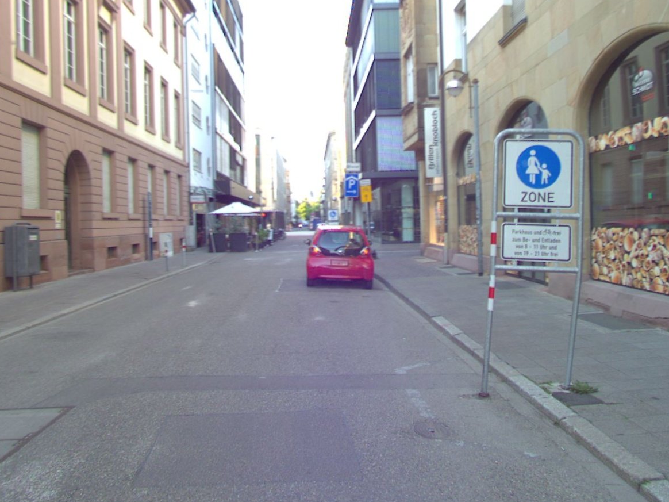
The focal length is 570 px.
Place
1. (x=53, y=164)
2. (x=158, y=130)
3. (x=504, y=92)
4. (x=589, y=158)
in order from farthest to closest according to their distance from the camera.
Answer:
(x=158, y=130) > (x=53, y=164) > (x=504, y=92) > (x=589, y=158)

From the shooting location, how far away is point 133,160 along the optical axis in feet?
74.1

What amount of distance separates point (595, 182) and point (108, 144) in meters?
18.2

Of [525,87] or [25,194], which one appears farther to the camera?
[25,194]

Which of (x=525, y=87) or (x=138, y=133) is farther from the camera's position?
(x=138, y=133)

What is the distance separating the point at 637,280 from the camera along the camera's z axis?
26.7 ft

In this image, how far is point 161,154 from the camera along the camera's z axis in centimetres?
2667

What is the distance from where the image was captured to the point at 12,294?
12.4 meters

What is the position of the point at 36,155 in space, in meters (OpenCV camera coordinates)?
(-7.95, -2.47, 14.82)

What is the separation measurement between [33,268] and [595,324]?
11.7 m

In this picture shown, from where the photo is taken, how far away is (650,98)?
7500 millimetres

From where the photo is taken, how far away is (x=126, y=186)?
21.6m

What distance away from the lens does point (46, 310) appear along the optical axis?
10.5 metres

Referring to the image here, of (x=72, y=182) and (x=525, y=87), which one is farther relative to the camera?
(x=72, y=182)

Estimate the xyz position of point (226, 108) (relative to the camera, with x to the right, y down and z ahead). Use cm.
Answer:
(-911, -1157, 4707)

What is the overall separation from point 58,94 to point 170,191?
12992 mm

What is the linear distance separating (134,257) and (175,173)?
8.27 meters

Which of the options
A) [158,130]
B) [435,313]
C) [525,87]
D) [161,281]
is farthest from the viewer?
[158,130]

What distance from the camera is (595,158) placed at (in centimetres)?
495

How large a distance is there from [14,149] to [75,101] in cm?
435

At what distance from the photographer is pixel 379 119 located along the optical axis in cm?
3369

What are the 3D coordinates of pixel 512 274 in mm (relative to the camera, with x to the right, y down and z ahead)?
(3945, 482, 13030)

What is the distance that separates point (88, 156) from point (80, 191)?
1.13 metres
